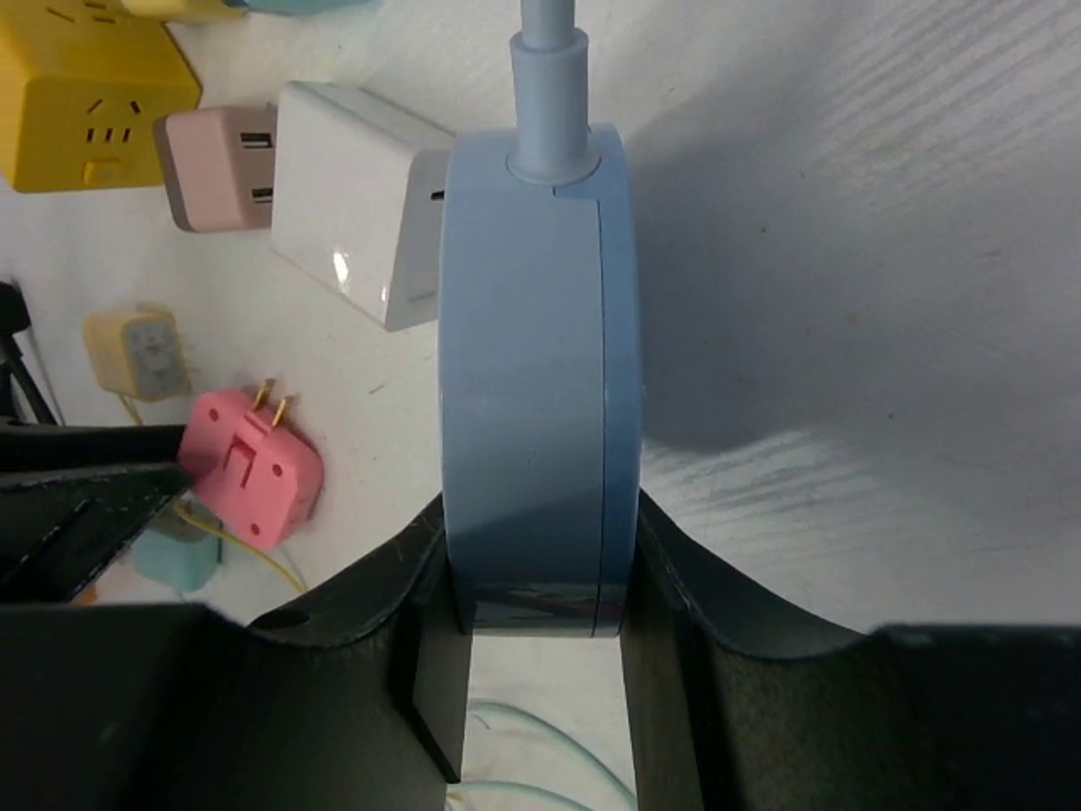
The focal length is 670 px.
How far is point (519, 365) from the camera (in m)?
0.090
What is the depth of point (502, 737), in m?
0.274
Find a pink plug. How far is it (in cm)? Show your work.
Position in the image: (257, 473)
Edge pixels: (212, 393), (288, 532)
Span in pixels = sqrt((288 - 212)^2 + (532 - 393)^2) = 158 px
True span ≈ 6.9 cm
Distance from the camera = focal length * true span / span in pixels = 670 * 6.9 / 158 = 29.3 cm
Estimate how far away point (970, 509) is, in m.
0.143
